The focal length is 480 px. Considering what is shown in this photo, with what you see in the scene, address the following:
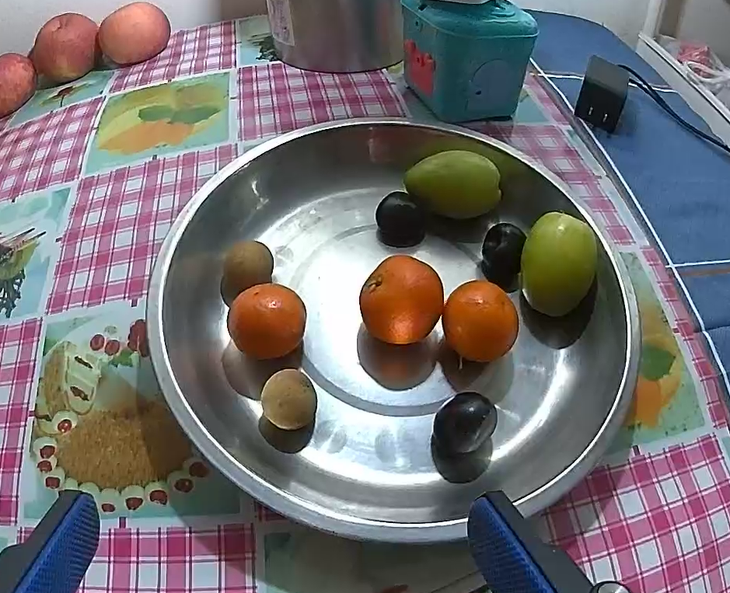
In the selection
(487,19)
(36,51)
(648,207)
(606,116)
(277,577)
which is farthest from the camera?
(36,51)

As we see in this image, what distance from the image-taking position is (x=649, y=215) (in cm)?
30.3

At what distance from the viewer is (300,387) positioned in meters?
0.201

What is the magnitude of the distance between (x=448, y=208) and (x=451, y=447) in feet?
0.446

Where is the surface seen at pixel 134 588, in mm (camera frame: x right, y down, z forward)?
(-97, 126, 160)

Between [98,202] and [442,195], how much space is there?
233 mm

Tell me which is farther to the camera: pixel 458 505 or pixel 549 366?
pixel 549 366

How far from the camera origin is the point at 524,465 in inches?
7.59

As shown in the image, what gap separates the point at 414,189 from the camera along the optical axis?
0.272m

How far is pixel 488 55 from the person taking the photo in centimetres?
29.5

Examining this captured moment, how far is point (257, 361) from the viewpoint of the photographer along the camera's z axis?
0.226m

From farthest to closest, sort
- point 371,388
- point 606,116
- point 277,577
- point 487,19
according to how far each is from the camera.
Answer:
point 606,116 → point 487,19 → point 371,388 → point 277,577

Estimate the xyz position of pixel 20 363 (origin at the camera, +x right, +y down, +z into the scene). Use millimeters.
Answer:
(-200, 34, 225)

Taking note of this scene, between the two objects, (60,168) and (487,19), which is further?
(60,168)

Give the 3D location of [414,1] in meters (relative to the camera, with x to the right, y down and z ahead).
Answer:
(0.045, -0.213, 0.296)

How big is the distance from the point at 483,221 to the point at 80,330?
0.247 metres

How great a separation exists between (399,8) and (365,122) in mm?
160

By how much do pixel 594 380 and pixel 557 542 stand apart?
0.077m

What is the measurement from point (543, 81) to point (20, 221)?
46.5cm

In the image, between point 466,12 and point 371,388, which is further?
point 466,12

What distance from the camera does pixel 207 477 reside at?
0.195 m

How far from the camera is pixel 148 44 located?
0.408m

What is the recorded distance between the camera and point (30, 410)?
8.20 inches
